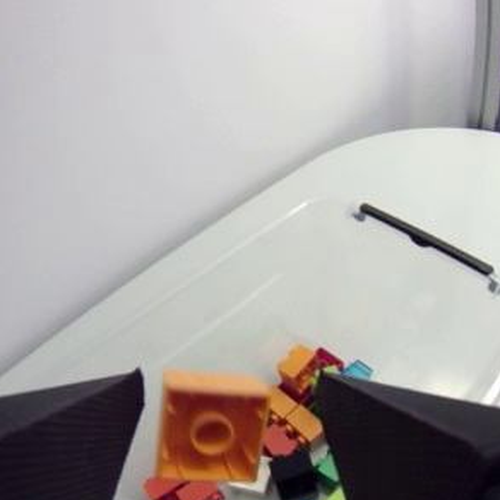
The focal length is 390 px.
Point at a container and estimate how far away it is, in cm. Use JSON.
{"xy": [209, 293], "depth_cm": 25.5}
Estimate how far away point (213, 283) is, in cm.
25.4
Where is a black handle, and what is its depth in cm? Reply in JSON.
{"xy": [425, 238], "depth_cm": 22.8}
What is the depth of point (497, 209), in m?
0.508
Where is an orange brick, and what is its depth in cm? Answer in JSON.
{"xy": [209, 425], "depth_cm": 10.5}
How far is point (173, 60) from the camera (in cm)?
43.0
